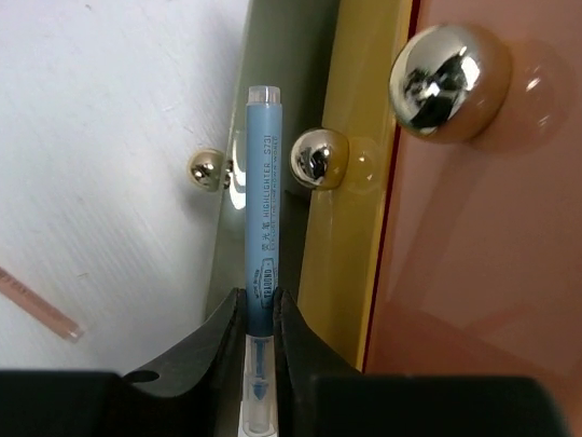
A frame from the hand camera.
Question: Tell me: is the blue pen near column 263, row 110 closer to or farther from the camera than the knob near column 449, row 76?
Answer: farther

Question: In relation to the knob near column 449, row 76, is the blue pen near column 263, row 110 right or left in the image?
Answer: left

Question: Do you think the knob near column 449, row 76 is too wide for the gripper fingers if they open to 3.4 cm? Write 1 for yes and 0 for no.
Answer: 0

